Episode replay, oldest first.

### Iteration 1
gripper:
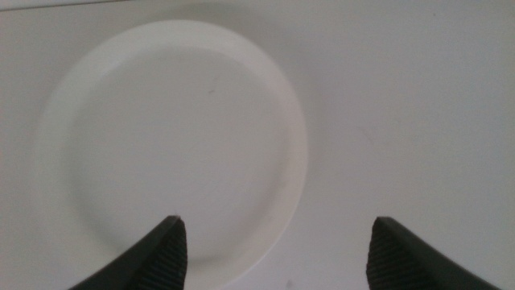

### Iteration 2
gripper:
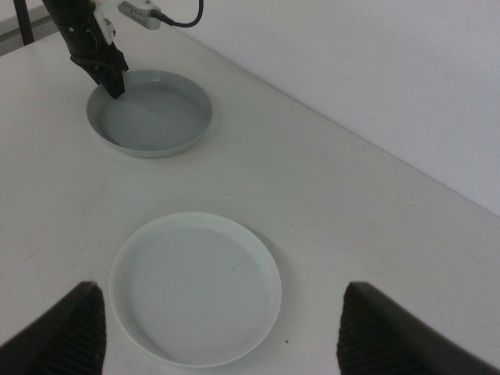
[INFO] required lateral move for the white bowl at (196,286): left
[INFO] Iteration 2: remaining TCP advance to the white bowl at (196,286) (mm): 358
